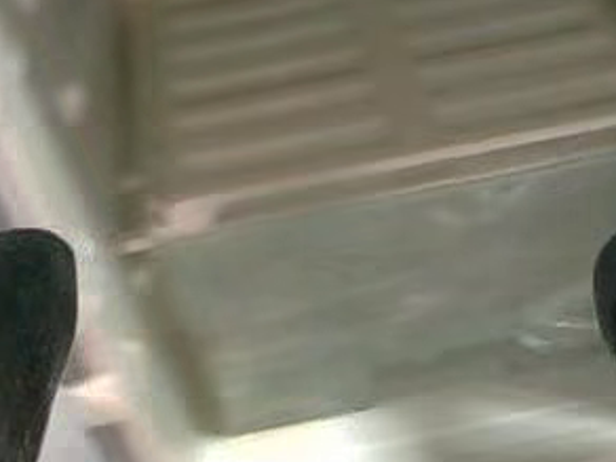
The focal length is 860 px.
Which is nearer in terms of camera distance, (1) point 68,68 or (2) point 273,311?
(1) point 68,68

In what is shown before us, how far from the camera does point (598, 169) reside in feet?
1.616

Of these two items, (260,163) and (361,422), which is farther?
(361,422)

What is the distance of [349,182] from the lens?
46.2 centimetres

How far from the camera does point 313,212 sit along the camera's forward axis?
1.555ft

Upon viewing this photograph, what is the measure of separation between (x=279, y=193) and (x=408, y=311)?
0.484ft

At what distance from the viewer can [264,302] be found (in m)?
0.528

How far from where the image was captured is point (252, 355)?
56.4 cm

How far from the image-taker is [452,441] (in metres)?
0.599

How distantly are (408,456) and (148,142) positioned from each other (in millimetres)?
283

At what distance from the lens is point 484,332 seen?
59.3 centimetres

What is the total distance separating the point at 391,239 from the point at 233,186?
10.5cm

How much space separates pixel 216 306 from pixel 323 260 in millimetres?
73

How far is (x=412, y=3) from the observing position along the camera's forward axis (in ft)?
1.850

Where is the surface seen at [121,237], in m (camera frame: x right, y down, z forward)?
(-0.097, 0.004, 0.438)

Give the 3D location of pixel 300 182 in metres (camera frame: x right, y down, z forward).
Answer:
(-0.005, -0.025, 0.460)

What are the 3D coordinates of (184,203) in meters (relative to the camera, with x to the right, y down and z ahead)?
(-0.067, -0.014, 0.459)

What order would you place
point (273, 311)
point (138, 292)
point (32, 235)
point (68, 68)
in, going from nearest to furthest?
point (32, 235) → point (68, 68) → point (138, 292) → point (273, 311)

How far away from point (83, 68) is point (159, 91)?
0.368 feet

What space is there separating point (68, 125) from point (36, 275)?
0.299 meters

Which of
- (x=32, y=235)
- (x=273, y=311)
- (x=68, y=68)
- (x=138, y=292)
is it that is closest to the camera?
(x=32, y=235)

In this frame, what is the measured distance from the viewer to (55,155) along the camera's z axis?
35.2 cm

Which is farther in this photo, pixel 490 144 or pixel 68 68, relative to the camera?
pixel 490 144
